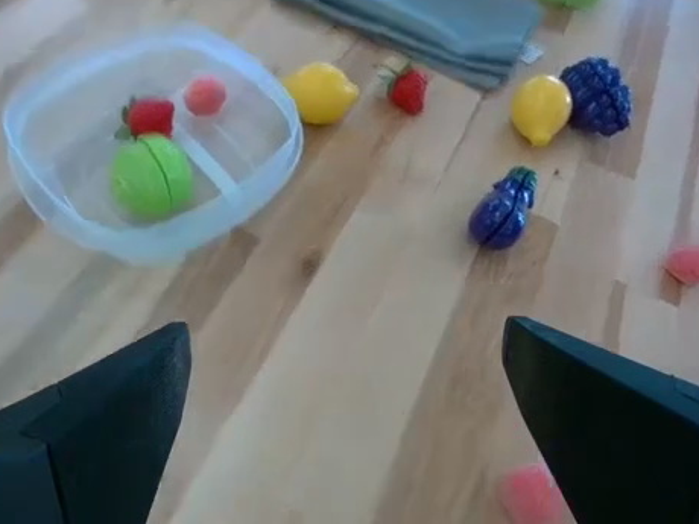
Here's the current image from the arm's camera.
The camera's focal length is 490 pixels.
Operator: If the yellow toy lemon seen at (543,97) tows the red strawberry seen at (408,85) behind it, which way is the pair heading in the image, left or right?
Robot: right
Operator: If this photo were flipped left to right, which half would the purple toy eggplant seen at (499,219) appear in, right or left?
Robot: left
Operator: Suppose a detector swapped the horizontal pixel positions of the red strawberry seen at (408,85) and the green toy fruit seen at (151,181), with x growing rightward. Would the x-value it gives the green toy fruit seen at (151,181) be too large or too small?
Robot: too large
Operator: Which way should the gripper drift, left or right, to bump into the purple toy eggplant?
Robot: right
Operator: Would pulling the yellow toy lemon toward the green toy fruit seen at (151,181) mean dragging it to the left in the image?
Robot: yes
